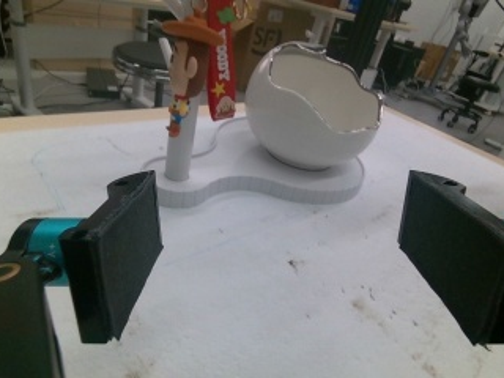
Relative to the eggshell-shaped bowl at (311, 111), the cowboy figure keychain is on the left in the image.
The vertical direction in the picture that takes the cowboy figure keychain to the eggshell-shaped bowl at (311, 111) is down.
